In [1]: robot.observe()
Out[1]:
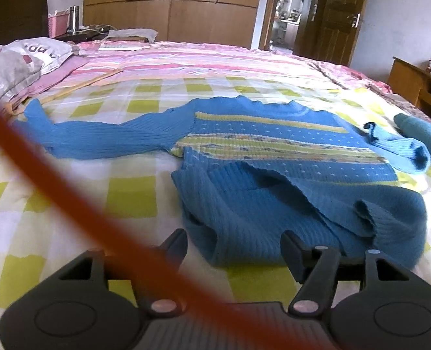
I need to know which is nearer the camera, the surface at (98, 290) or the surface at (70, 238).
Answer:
the surface at (98, 290)
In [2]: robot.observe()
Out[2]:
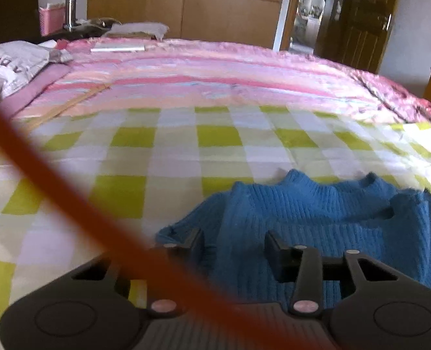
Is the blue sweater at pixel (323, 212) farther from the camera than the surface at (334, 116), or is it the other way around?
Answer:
the surface at (334, 116)
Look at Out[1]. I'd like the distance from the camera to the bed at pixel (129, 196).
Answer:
0.246 metres
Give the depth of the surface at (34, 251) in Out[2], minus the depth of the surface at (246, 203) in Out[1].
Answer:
-0.087 metres
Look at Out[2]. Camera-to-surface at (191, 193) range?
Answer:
0.236 metres
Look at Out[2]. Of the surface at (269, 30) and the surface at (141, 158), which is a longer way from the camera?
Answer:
the surface at (269, 30)
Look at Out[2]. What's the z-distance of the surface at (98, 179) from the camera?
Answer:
0.236 metres
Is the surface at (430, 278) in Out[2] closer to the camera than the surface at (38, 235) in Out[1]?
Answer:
yes
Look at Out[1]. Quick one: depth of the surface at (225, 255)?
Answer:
0.187 metres
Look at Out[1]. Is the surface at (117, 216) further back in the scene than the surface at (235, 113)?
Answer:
no
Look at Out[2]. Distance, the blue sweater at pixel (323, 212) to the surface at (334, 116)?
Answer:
0.302 metres
